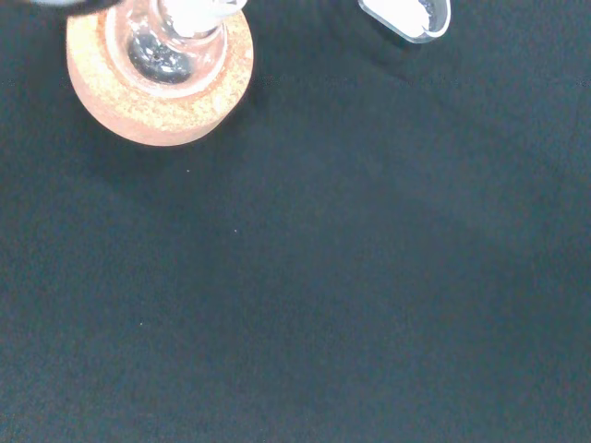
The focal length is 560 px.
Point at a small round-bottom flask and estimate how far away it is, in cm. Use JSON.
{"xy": [161, 68], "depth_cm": 24.1}
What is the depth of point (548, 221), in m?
0.352
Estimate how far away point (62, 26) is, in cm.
25.5
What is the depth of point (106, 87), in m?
0.232
